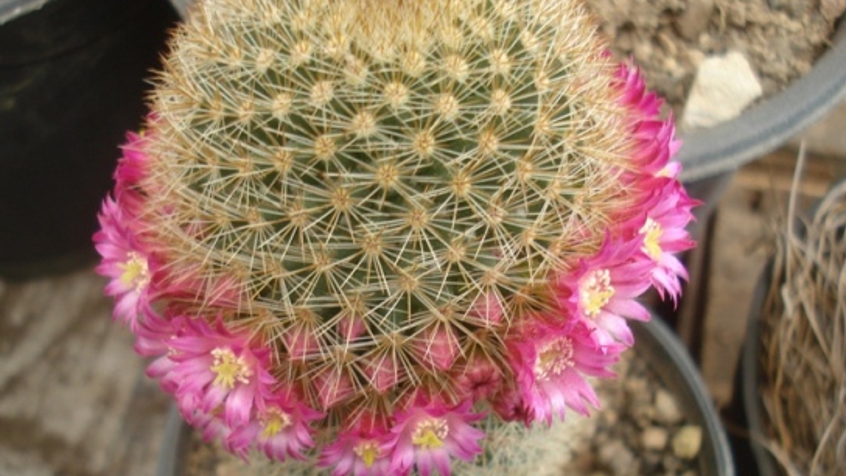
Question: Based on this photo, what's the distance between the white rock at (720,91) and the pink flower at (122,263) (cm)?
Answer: 14.0 centimeters.

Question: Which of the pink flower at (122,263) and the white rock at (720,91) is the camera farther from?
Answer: The white rock.

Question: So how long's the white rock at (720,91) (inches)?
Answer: 0.8 inches.

